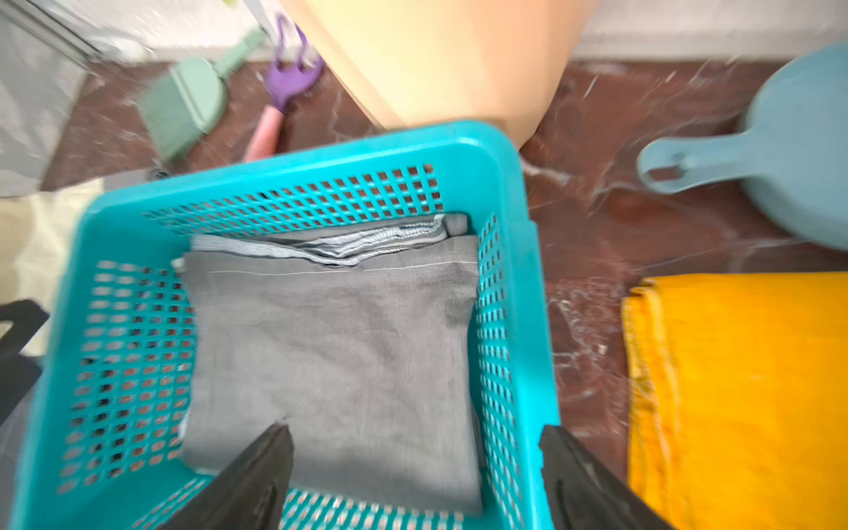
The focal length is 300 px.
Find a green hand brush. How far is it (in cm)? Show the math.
Pixel: (183, 104)
Opposite edges: (150, 135), (263, 33)
Span in the image = √((263 − 150)² + (135 − 33)²) = 152 px
True span ≈ 20.0 cm
Depth = focal length × true span ÷ span in the image = 300 × 20.0 ÷ 152 = 39.5 cm
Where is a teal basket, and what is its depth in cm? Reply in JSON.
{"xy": [104, 473], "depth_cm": 23.6}
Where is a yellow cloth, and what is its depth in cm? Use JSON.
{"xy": [737, 343], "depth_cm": 19.5}
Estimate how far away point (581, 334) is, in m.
0.235
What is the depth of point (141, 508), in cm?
22.8
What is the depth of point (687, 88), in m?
0.247
